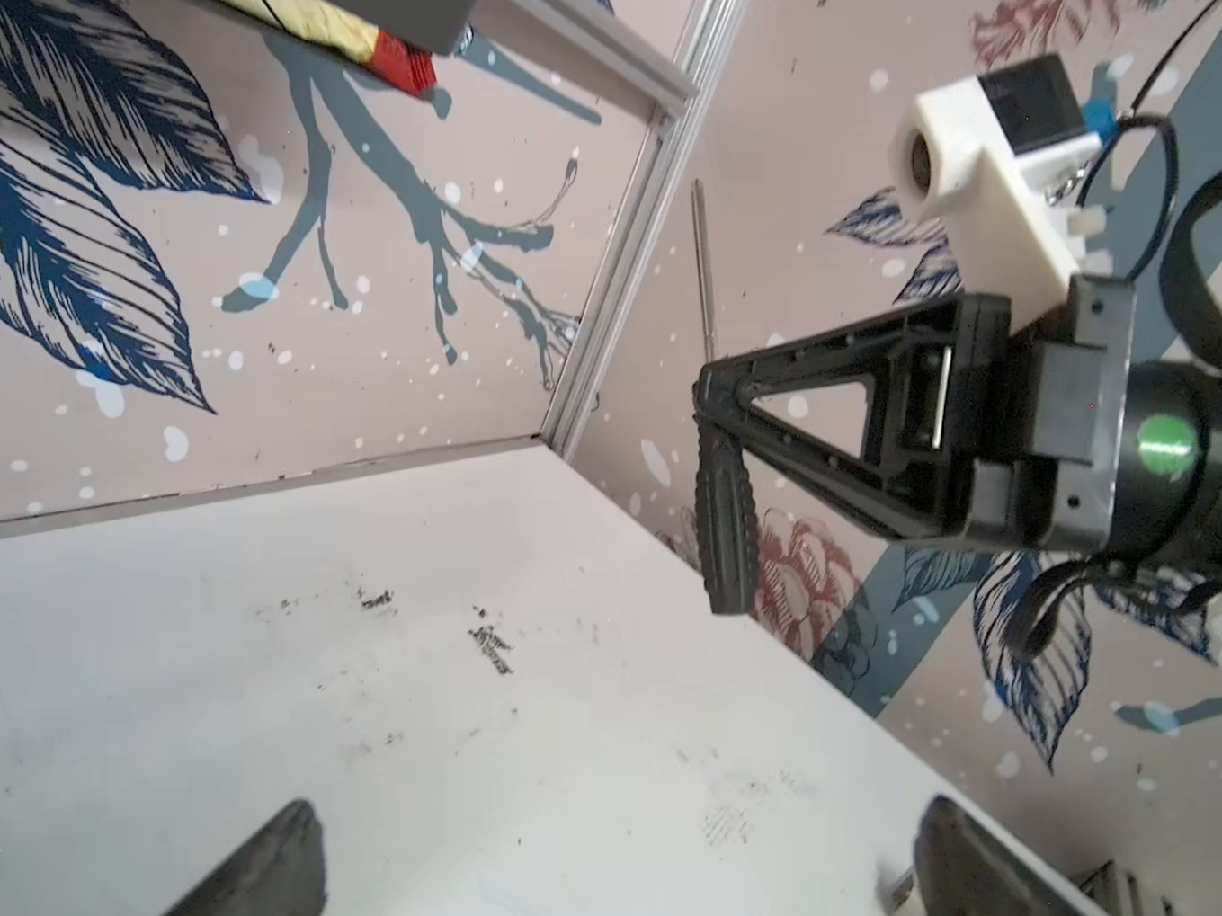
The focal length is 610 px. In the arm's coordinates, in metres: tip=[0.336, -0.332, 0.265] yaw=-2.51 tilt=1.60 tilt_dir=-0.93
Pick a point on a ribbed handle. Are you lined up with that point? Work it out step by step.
Ribbed handle: at (726, 523)
Where the gripper would land, going straight down: below the image
Offset right in the image ≈ 0.038 m
Offset up in the image ≈ 0.105 m
Image right, in the arm's axes = (cos(yaw), sin(yaw)) = (cos(-2.51), sin(-2.51)) = (-0.807, -0.590)
Image up, in the arm's axes = (-sin(yaw), cos(yaw)) = (0.590, -0.807)
Move = offset right · image right + offset up · image up = 0.038 · (-0.807, -0.590) + 0.105 · (0.590, -0.807) = (0.031, -0.107) m
Goal = tip + move = (0.336, -0.332) + (0.031, -0.107) = (0.367, -0.439) m
Distance to move = √(0.031² + (-0.107)²) = 0.111 m
Lined up (within 0.02 m)? 0.111 ≥ 0.02, so no
